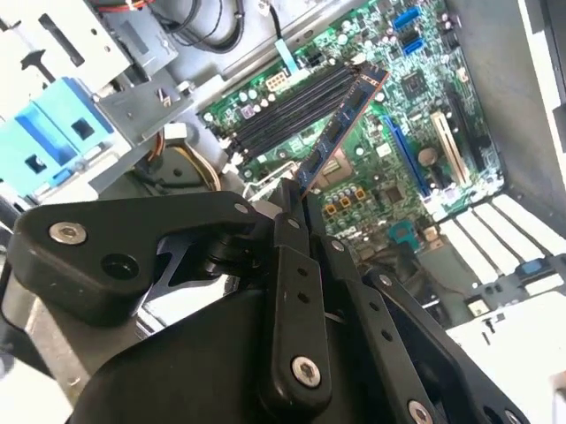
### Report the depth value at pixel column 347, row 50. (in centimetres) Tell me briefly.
Roughly 32.5 centimeters.

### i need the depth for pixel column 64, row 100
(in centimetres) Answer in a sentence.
Pixel column 64, row 100 sits about 20.1 centimeters away.

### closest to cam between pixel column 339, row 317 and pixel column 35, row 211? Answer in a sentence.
Pretty sure it's pixel column 35, row 211.

